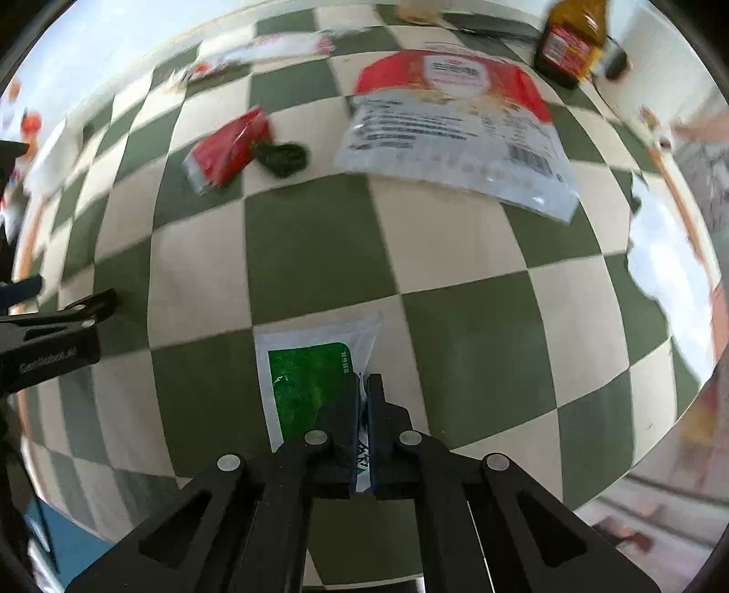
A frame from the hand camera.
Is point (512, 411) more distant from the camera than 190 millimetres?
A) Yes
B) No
B) No
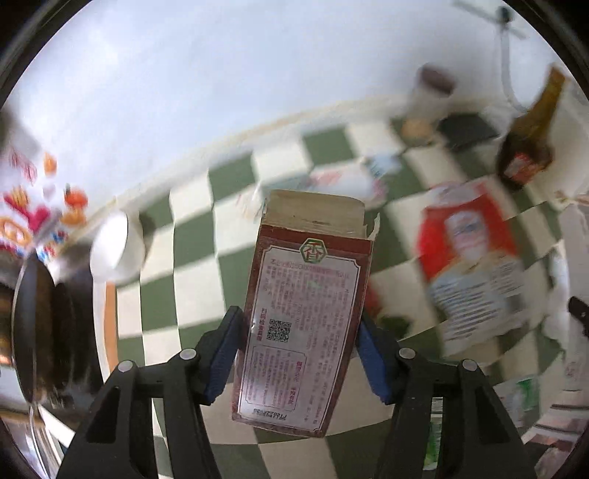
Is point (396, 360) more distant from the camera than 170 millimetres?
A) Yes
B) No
B) No
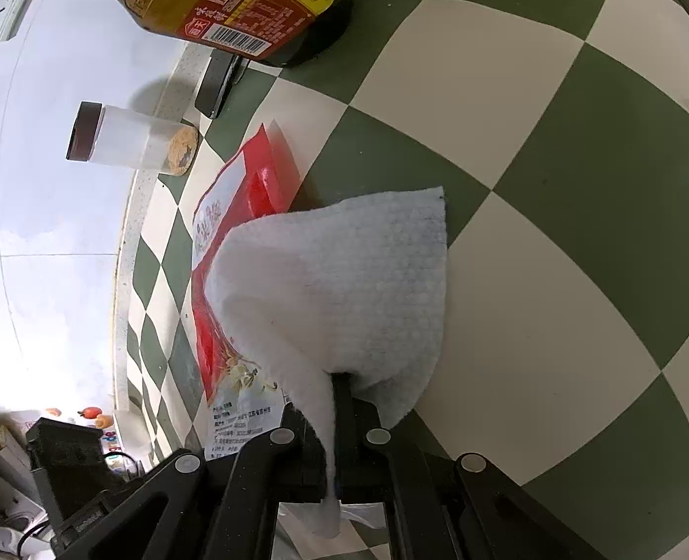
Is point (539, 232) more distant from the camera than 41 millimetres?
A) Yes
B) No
A) Yes
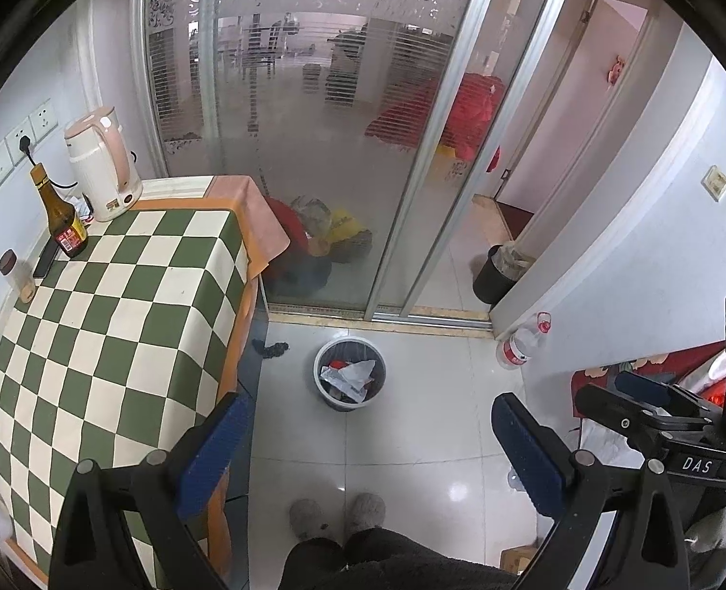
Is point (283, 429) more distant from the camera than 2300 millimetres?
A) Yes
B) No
B) No
